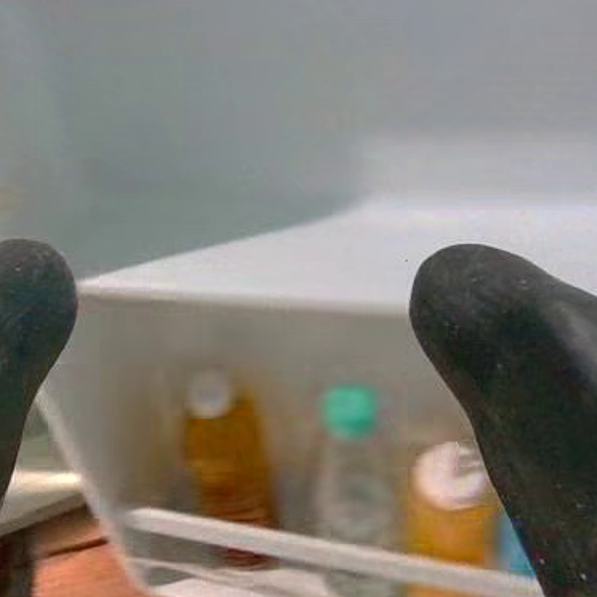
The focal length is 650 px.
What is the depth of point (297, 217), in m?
0.335
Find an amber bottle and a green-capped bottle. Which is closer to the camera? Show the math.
Amber bottle: at (219, 453), depth: about 45.2 cm
Green-capped bottle: at (349, 469), depth: about 41.0 cm
Depths: 41.0 < 45.2
Closer to the camera: green-capped bottle
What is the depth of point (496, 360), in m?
0.081
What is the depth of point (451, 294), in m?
0.091
